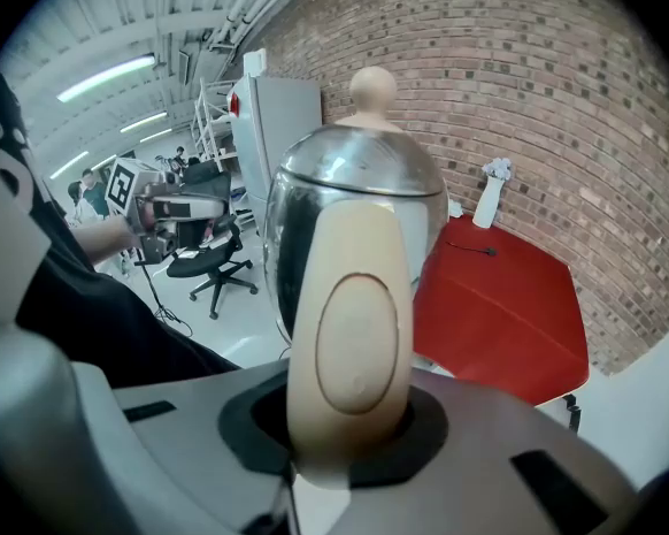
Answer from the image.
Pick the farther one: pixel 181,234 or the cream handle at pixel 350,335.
pixel 181,234
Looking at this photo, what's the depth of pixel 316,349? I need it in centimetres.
6.1
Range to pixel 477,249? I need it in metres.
0.548
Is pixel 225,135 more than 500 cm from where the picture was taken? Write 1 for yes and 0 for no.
0
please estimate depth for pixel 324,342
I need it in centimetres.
6.2
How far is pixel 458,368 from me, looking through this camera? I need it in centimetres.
53.0
